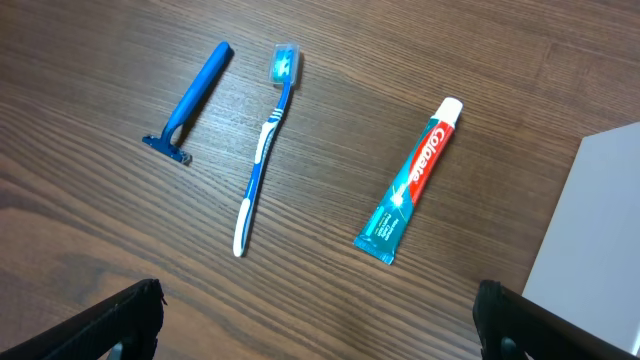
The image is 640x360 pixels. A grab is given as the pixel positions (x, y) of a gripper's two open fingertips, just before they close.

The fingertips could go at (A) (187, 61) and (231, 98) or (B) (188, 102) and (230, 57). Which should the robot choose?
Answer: A

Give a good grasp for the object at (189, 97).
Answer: [[182, 88], [211, 112]]

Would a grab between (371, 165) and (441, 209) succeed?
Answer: Yes

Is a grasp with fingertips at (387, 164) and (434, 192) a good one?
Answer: Yes

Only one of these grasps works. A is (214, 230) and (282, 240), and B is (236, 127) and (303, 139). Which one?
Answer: B

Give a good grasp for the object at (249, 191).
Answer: [[247, 145], [282, 152]]

